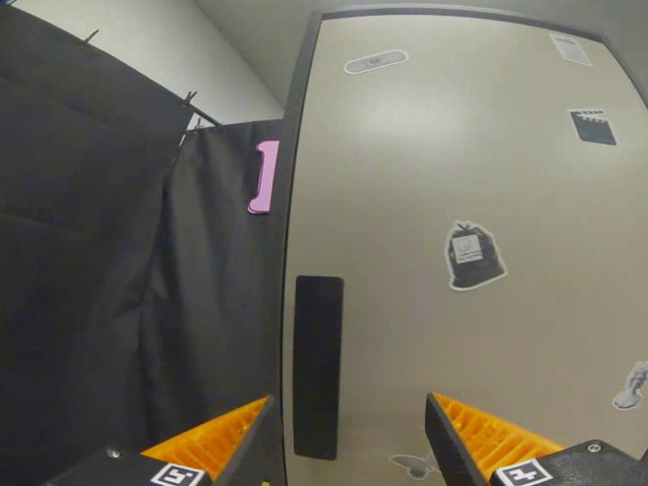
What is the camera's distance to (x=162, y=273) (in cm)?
94.4

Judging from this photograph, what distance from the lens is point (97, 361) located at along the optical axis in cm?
70.9

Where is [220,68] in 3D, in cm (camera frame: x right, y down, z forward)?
(-65.3, -121.0, 161.5)

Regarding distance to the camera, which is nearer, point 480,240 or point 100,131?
point 480,240

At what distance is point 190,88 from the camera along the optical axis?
1.38m

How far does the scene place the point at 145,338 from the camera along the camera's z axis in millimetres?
865

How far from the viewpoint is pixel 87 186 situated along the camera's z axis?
733mm

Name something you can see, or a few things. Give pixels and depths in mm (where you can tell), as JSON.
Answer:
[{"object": "pale figure sticker", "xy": [632, 385]}, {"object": "cabinet door", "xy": [489, 286], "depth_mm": 196}, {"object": "black cloth wall", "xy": [46, 267]}, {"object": "small dark rectangular sticker", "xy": [593, 126]}]

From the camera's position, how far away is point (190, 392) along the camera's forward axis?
823mm

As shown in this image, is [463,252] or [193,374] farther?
[193,374]

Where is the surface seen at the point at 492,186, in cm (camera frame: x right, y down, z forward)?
(12.3, -5.0, 21.3)

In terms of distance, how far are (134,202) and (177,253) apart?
24.7cm

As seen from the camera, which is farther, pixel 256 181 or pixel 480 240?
pixel 256 181

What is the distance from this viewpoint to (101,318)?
76.1cm

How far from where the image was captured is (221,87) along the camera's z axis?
64.73 inches

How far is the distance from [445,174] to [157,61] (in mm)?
1574

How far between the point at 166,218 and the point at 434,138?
97.0 cm

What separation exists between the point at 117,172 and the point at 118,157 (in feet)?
0.18
